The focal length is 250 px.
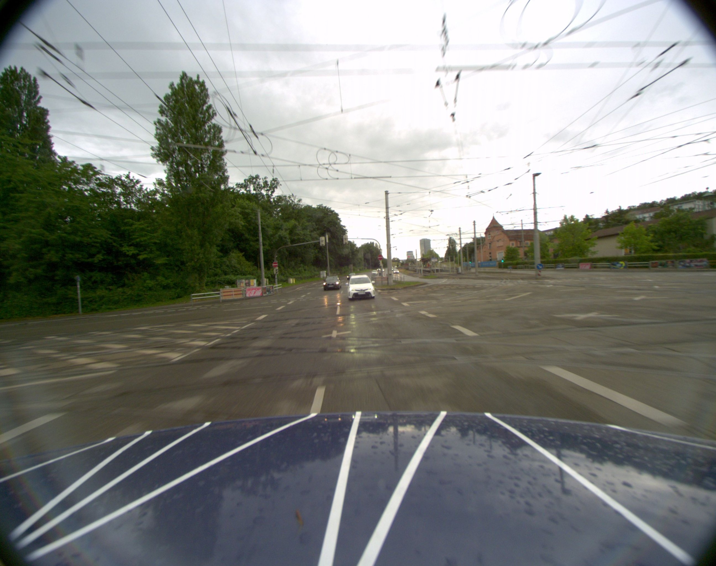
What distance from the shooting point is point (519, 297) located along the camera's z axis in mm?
7556

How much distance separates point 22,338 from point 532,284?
828 inches

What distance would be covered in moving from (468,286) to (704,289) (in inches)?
257

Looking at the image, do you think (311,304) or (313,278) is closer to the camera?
(311,304)

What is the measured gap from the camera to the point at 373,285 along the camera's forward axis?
13531mm

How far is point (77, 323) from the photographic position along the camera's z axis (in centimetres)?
1378

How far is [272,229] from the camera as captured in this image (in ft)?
142

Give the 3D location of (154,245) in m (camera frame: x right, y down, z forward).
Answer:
(-18.60, -3.66, 22.84)

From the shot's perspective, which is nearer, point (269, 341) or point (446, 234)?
point (269, 341)

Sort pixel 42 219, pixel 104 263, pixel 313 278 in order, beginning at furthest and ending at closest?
pixel 313 278
pixel 104 263
pixel 42 219

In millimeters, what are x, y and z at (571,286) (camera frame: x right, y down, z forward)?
(8106, 14, 9602)

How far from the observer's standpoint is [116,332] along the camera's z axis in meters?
10.1

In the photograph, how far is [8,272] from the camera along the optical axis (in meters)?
18.4

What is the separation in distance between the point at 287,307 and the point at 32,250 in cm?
2070

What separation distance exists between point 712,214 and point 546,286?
59.6m

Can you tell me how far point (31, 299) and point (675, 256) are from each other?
62.7 meters

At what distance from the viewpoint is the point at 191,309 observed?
55.9 feet

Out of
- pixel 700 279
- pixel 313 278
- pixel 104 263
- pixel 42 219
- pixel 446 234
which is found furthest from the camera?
pixel 313 278

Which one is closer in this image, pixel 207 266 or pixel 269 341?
pixel 269 341

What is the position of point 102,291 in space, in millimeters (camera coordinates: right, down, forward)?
(-20640, 480, 20190)

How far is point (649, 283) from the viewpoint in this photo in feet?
29.1

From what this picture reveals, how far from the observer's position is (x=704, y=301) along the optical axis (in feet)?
18.4

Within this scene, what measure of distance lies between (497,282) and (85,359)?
14682mm
